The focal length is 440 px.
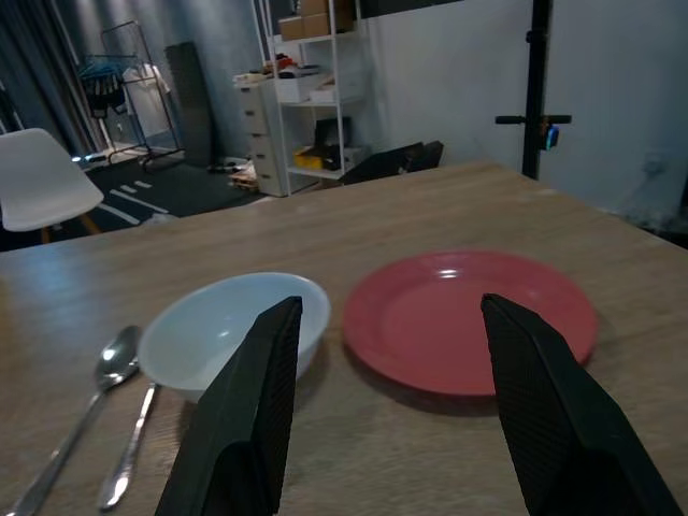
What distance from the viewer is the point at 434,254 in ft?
1.477

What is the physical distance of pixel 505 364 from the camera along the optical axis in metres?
0.092

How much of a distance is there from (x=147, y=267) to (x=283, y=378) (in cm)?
54.2

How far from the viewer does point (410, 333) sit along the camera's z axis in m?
0.356

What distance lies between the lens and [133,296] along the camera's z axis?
49.9cm

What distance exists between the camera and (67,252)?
25.63 inches

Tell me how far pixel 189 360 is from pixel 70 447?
0.327ft

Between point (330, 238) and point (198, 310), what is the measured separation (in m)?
0.238

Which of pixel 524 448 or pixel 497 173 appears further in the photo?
pixel 497 173

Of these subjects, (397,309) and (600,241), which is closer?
(397,309)

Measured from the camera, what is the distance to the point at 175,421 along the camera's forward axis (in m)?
0.317

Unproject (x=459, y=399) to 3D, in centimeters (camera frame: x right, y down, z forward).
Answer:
(7.7, 9.8, 29.6)

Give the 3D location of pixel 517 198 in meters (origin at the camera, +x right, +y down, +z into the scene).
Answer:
(0.240, -0.079, 0.608)

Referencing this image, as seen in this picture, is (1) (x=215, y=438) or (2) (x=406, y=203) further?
(2) (x=406, y=203)

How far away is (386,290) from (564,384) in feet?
1.106

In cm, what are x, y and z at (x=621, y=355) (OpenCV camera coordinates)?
(19.7, 7.2, 31.0)

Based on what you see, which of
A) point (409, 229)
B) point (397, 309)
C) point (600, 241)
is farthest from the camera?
point (409, 229)

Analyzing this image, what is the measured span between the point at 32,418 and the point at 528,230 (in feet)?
1.689

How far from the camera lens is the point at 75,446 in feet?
1.019

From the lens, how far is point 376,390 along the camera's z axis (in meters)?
0.314

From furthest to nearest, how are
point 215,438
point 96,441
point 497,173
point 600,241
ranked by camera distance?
point 497,173, point 600,241, point 96,441, point 215,438

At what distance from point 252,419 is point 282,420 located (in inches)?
0.59

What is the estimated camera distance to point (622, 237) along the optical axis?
46.6 centimetres
